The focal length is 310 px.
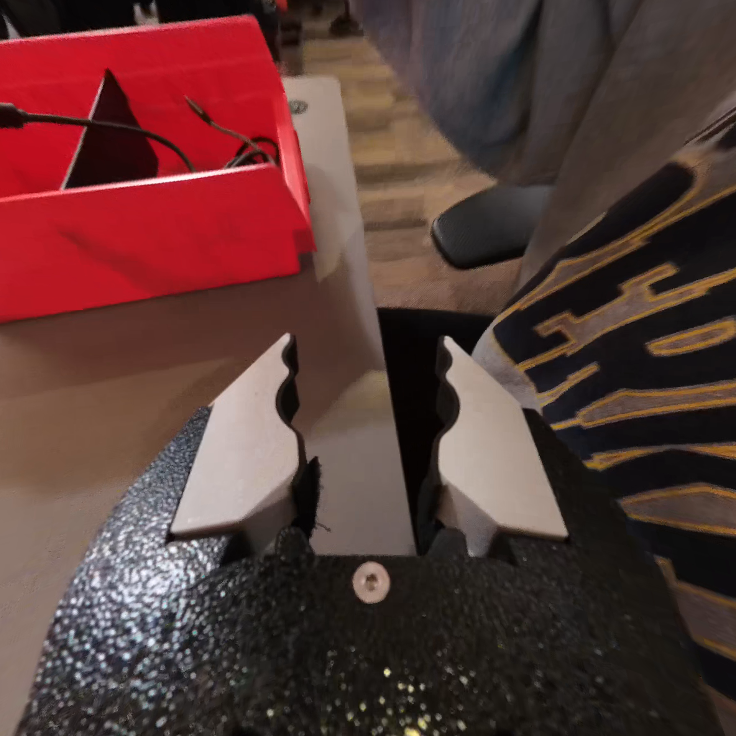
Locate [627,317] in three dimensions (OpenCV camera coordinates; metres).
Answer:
(0.129, -0.025, 0.153)

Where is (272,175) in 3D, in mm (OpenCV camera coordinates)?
(-57, -114, 183)

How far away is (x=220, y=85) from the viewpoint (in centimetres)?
29.4

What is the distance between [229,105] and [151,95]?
6.8cm

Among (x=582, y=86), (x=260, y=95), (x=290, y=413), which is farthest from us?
(x=260, y=95)

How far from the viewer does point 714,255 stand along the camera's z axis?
0.410 ft

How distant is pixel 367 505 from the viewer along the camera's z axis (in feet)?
0.646

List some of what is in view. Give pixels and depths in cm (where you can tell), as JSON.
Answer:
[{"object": "cables", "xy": [147, 133]}, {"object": "red bin", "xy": [158, 239], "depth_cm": 20.7}]

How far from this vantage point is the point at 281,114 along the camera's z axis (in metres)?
0.297

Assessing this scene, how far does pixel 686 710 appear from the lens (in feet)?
0.135

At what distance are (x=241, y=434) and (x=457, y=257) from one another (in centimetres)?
27.2

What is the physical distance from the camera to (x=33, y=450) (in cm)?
21.2

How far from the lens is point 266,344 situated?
0.814 feet

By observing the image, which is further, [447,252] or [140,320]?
[447,252]

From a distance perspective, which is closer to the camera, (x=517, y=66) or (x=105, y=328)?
(x=517, y=66)

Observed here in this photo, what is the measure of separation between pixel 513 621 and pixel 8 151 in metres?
0.513

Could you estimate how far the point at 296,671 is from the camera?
4.1 centimetres

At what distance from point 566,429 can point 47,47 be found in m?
0.492
